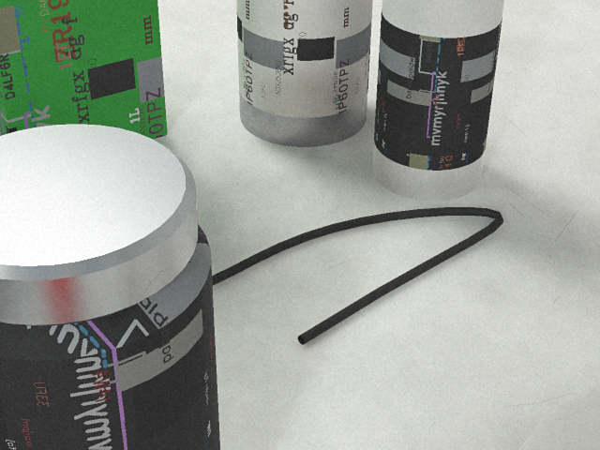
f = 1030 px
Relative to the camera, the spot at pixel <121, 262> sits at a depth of 19.9 cm.
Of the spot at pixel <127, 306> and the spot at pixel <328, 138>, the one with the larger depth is the spot at pixel <328, 138>.
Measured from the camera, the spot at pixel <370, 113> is 48.6 cm away.
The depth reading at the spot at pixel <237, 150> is 45.7 cm.
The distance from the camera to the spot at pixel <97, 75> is 43.1 cm.
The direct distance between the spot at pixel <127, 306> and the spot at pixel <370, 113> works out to 29.7 cm.
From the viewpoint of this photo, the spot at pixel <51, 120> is 43.0 cm away.
